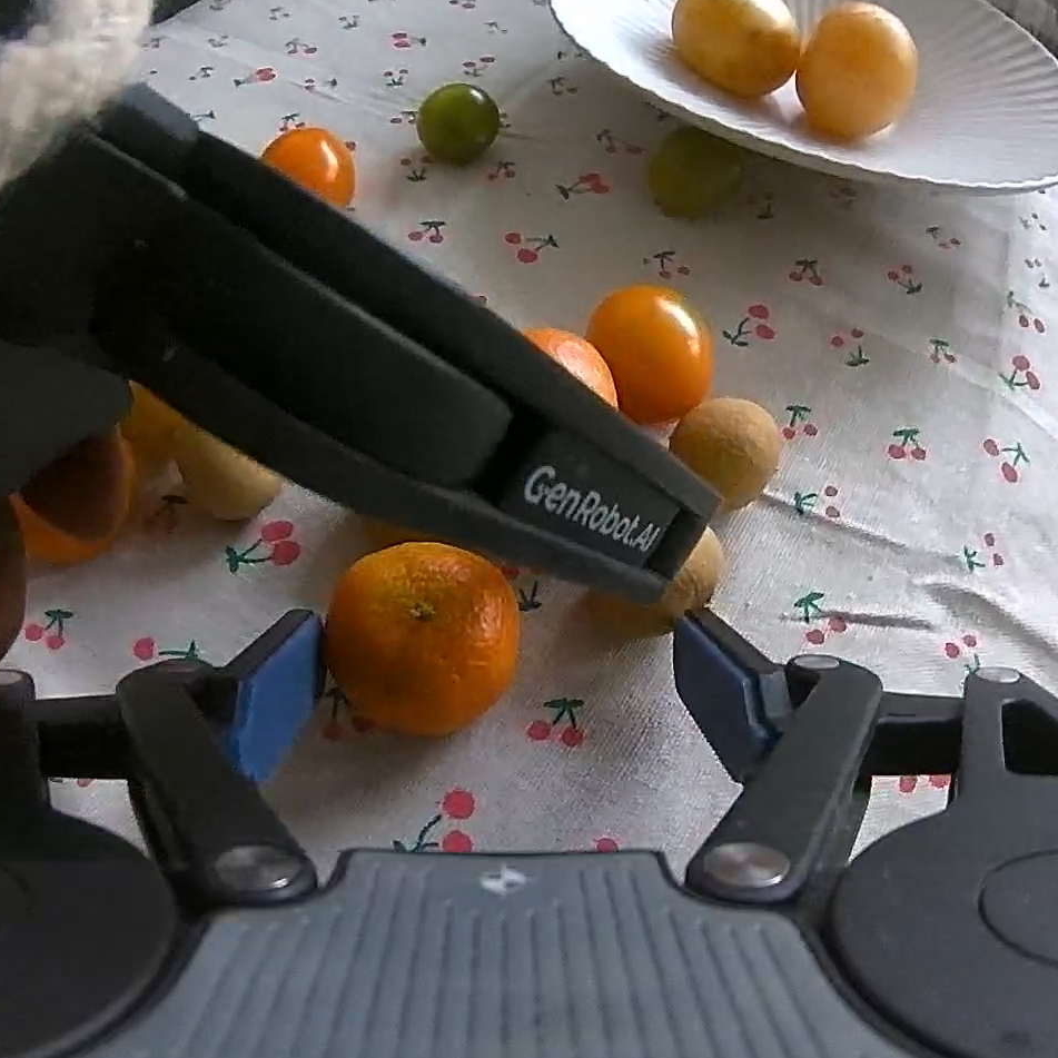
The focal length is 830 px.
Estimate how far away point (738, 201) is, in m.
0.259
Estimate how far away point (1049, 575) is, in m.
0.177
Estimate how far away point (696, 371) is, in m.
0.186
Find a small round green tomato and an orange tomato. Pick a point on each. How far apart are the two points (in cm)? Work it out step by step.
Small round green tomato: pixel (460, 121), depth ≈ 25.7 cm
Orange tomato: pixel (651, 337), depth ≈ 18.7 cm
Gap in the image plane ≈ 9.3 cm
Depth gap = 25.7 − 18.7 = 7.0 cm
Distance = √(gap in the image plane² + depth gap²) = √(9.3² + 7.0²) = 11.6 cm
